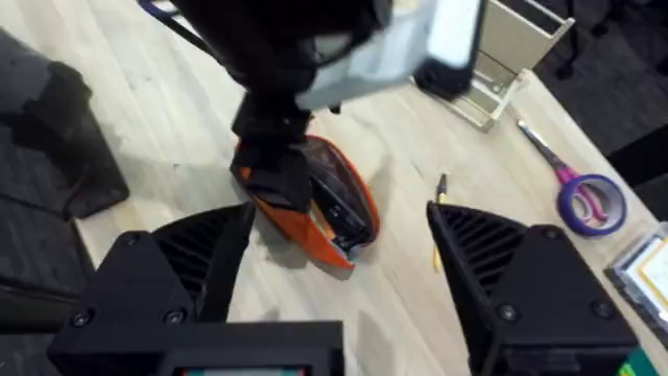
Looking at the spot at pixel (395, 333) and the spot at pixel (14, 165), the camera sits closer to the spot at pixel (395, 333).
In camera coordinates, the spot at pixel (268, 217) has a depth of 52.4 cm.
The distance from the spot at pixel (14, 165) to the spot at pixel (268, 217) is 136.1 cm.
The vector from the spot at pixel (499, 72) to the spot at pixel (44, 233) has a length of 149.9 cm.
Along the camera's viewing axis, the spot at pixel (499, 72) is 66.0 cm out.
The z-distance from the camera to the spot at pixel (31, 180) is 135.7 cm.
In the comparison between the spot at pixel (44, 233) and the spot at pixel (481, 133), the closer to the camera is the spot at pixel (481, 133).
